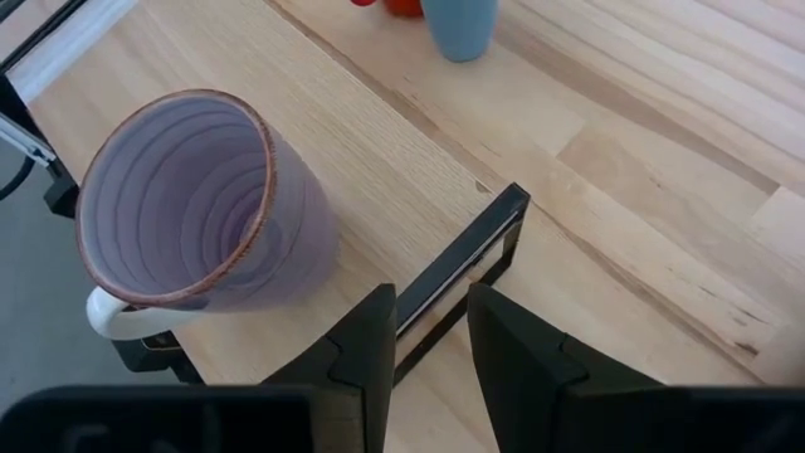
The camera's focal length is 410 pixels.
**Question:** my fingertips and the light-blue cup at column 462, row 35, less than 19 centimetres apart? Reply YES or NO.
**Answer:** NO

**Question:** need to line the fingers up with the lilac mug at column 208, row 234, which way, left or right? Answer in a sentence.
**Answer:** Horizontally, the lilac mug at column 208, row 234 is offset from the gripper to the left.

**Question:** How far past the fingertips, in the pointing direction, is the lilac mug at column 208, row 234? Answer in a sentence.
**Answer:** Depth-wise, along the approach, the lilac mug at column 208, row 234 lies in front of the fingers by 10.2 centimetres.

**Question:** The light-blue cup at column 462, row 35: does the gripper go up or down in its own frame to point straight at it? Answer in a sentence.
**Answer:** For pointing at the light-blue cup at column 462, row 35, the required vertical shift in the tool frame is up.

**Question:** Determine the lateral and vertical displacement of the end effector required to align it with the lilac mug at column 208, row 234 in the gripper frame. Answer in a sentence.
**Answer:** Aligning the claw with the lilac mug at column 208, row 234 in the gripper's frame takes 11.1 centimetres left and 2.2 centimetres down.

